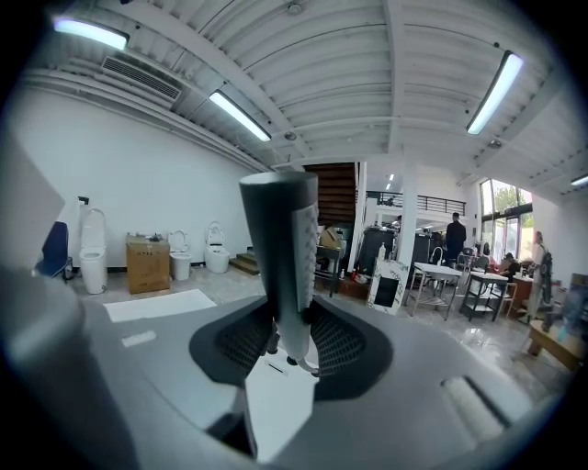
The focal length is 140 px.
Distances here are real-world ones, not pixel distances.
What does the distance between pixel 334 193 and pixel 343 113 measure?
2278 mm

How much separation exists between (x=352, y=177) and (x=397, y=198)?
234.60 inches

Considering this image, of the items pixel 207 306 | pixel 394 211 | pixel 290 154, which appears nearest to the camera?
pixel 207 306

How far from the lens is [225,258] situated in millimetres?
2659

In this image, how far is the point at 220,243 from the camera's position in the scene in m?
2.912

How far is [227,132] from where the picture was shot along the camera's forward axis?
240.1 centimetres

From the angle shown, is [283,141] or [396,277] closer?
[396,277]

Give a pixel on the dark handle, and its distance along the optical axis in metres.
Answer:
(281, 247), 0.060 metres

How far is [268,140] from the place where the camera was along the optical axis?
2.656 meters

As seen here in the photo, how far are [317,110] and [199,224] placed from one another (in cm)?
301.5

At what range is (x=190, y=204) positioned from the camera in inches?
93.13

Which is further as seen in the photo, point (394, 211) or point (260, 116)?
point (394, 211)

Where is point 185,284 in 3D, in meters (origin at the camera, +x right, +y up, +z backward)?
(-1.726, -0.846, -1.810)

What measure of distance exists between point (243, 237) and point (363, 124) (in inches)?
146.88

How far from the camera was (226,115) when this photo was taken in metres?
1.886

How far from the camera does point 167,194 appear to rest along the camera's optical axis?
194.0 centimetres

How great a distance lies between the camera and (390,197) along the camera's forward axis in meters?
7.213

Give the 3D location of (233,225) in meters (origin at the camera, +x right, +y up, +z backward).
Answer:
(-1.531, 0.151, -3.408)
